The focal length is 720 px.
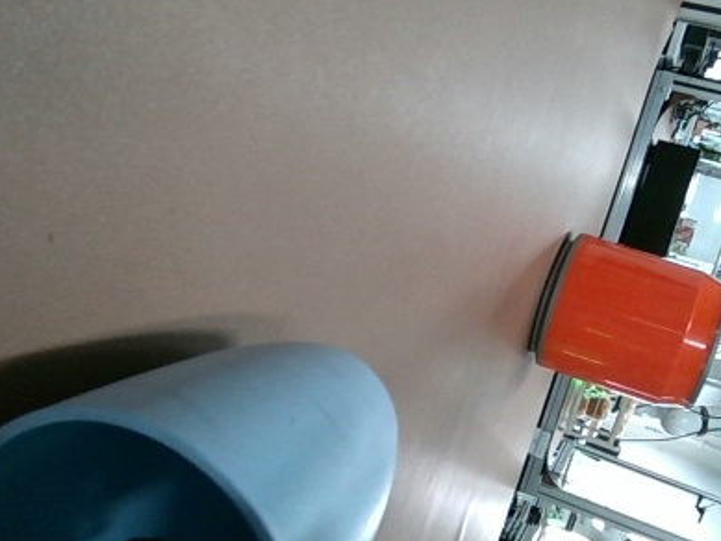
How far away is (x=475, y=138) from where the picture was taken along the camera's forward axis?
40.7 cm

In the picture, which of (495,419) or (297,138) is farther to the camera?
(495,419)

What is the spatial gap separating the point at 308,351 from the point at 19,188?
9.0cm

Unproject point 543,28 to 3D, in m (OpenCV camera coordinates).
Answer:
(0.121, -0.159, 0.475)

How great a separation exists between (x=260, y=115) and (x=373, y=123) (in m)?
0.079

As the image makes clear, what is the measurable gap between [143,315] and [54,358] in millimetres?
28

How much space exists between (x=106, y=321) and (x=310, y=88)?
0.099 metres

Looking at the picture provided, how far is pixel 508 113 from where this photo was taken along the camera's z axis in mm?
462

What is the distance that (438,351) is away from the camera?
48.1 centimetres

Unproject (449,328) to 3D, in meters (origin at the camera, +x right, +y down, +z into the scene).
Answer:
(0.061, 0.040, 0.490)

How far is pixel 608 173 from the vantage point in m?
1.090

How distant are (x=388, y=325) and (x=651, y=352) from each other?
540mm

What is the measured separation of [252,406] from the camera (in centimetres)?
15.4

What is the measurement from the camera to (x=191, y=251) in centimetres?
19.7

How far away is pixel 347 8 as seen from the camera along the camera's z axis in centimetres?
23.4

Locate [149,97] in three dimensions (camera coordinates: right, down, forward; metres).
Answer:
(-0.046, -0.038, 0.165)

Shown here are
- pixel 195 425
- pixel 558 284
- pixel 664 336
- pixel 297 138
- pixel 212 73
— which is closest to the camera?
pixel 195 425

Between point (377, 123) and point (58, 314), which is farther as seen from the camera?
point (377, 123)

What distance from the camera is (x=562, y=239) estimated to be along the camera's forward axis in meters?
0.883

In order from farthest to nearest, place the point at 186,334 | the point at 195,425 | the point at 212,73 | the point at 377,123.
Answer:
the point at 377,123 > the point at 186,334 > the point at 212,73 > the point at 195,425

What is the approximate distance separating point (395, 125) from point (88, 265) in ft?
0.540

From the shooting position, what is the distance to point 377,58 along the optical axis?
0.265m

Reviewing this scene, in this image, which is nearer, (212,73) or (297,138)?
(212,73)
